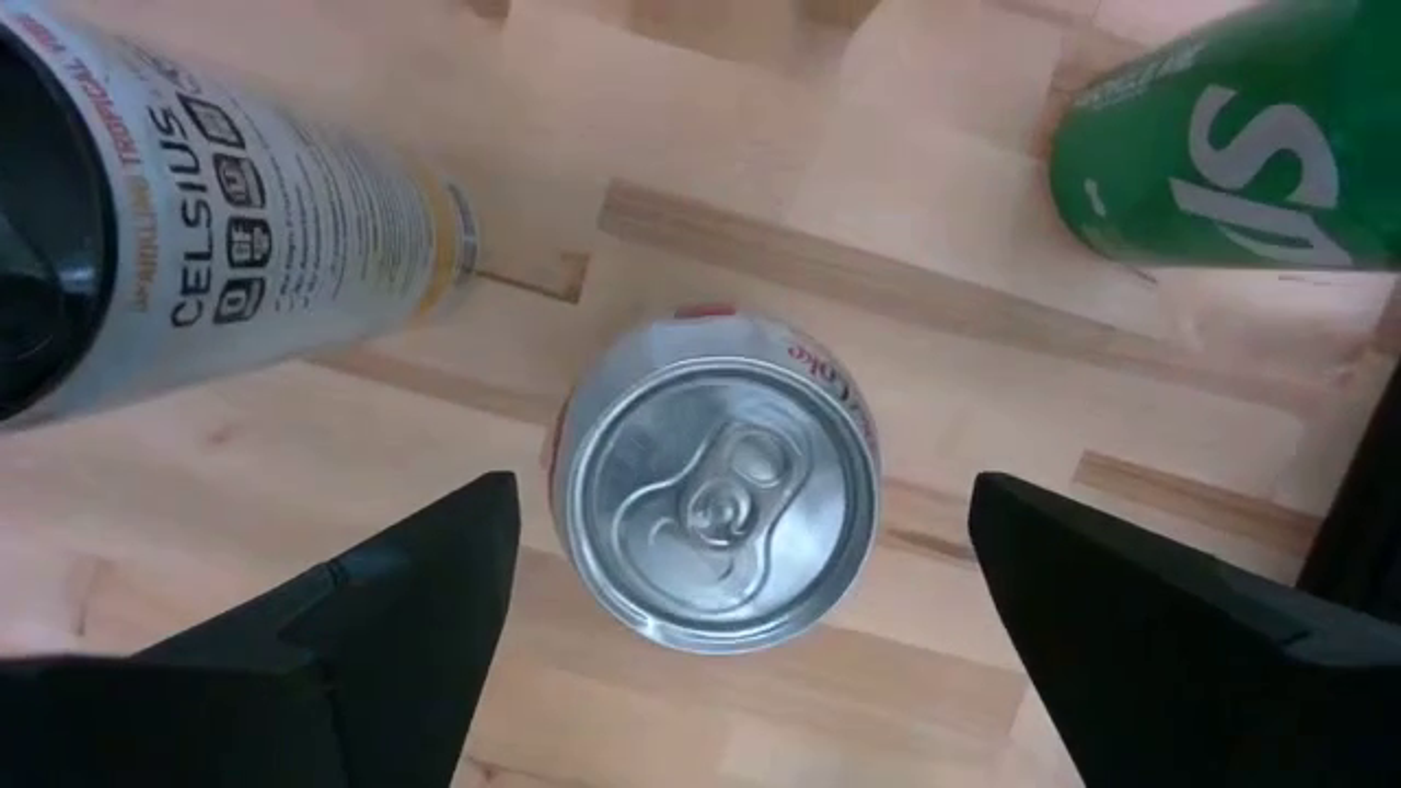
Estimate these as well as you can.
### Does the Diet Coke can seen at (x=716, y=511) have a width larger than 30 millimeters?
Yes.

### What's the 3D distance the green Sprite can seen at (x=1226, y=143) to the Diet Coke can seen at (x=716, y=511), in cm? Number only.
14.0

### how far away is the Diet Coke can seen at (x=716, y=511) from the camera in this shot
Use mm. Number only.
122

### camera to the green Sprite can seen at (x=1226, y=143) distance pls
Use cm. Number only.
15.5

